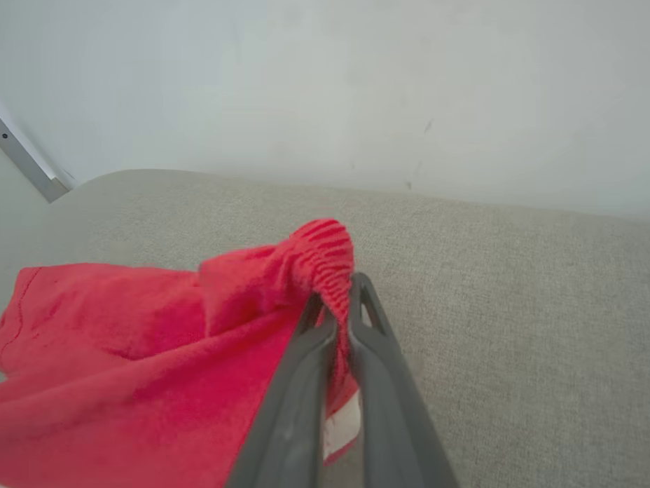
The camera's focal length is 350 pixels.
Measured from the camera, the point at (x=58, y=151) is 88.8 cm away.
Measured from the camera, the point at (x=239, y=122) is 56.0 cm away.
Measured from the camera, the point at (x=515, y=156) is 39.2 cm away.
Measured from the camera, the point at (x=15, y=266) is 35.7 cm away.
